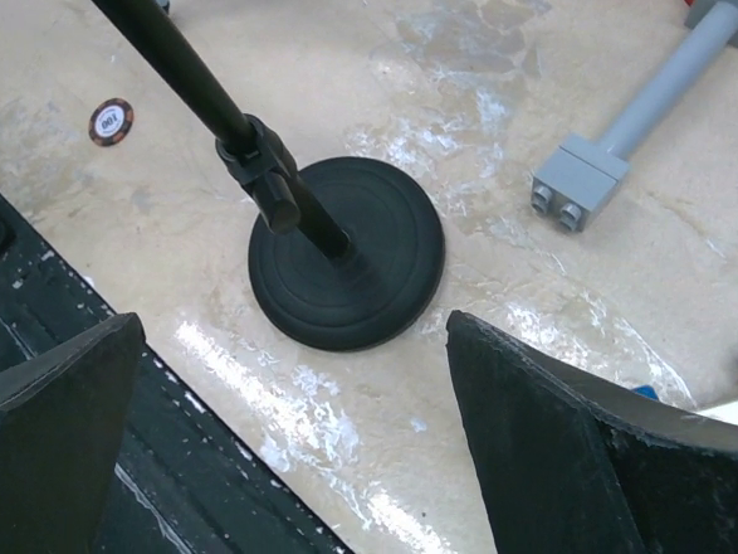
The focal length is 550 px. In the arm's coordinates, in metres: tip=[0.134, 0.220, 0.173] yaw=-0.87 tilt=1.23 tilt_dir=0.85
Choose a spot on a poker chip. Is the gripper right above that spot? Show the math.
Poker chip: pixel (113, 116)
Spot straight below the gripper: (403, 417)
Error right in the picture: about -0.200 m
Error up in the picture: about 0.226 m
Picture right, in the arm's axes = (cos(yaw), sin(yaw)) = (cos(-0.87), sin(-0.87)) = (0.645, -0.764)
Picture up, in the arm's axes = (-sin(yaw), cos(yaw)) = (0.764, 0.645)
Move = error right * picture right + error up * picture up = -0.200 * (0.645, -0.764) + 0.226 * (0.764, 0.645) = (0.044, 0.299) m
Goal = tip + move = (0.134, 0.220) + (0.044, 0.299) = (0.178, 0.519) m
Distance to move = sqrt(0.044^2 + 0.299^2) = 0.302 m
Lined up (within 0.02 m)? 0.302 >= 0.02, so no
